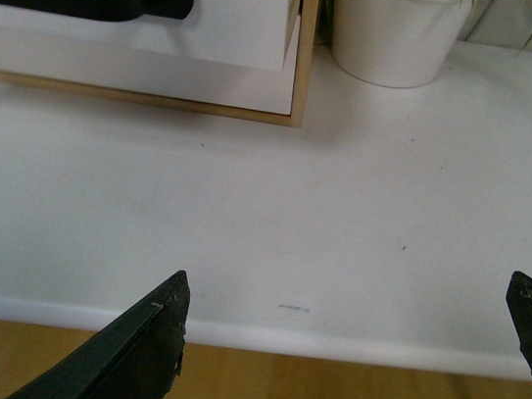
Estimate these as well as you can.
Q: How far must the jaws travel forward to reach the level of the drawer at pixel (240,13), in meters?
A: 0.16 m
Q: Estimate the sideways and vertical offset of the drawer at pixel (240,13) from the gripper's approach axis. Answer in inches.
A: Left 2 in / up 2 in
